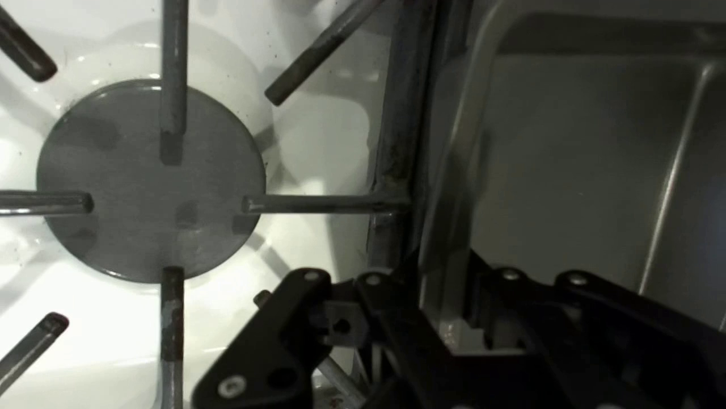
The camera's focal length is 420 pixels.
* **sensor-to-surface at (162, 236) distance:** 16.8 cm.
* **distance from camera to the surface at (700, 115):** 21.6 cm.
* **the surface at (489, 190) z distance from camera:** 19.0 cm.
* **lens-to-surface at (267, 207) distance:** 15.8 cm.
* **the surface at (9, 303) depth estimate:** 17.4 cm.
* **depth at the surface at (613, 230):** 22.3 cm.
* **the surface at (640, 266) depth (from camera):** 23.6 cm.
